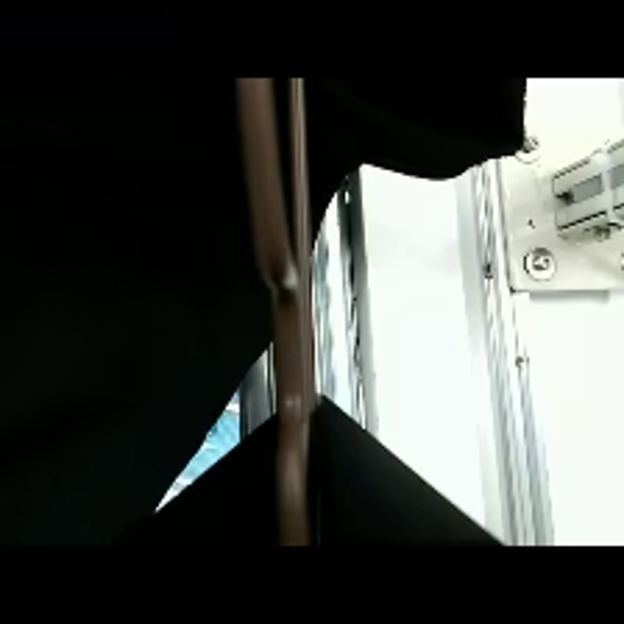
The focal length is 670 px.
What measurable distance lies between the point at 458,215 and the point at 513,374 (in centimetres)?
9.6

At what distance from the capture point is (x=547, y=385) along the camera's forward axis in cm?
38.9

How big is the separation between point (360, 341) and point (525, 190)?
130 mm

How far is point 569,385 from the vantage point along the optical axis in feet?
1.294

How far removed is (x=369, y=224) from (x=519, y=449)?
150mm

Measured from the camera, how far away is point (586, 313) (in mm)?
405

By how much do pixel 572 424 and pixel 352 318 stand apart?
0.485 ft

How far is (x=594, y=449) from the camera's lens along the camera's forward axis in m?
0.394

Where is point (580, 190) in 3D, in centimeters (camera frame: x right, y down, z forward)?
(15.8, -7.2, 36.5)

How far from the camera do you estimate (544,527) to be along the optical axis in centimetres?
36.1

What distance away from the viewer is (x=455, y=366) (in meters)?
0.375

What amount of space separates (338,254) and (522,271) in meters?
0.105

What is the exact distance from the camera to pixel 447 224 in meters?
0.385

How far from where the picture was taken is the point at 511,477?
367 mm

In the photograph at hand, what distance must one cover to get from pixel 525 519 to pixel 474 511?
27mm

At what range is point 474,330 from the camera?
0.382m

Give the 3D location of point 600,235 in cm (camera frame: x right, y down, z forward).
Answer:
(17.2, -4.8, 37.2)

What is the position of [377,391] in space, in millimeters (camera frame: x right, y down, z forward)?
(47, 37, 359)
